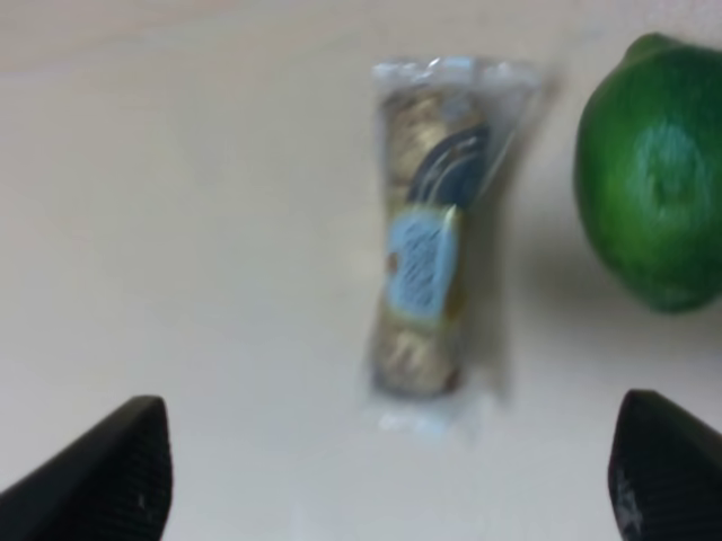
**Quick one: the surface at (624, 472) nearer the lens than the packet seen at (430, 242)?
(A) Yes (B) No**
(A) Yes

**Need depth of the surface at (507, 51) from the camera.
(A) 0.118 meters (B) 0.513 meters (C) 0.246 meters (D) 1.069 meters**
(C) 0.246 meters

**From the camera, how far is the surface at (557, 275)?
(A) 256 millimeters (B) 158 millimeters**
(A) 256 millimeters

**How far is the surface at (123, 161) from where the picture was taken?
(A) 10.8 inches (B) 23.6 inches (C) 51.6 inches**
(A) 10.8 inches

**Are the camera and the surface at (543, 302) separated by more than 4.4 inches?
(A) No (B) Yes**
(B) Yes

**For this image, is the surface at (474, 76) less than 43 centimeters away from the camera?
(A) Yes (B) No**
(A) Yes

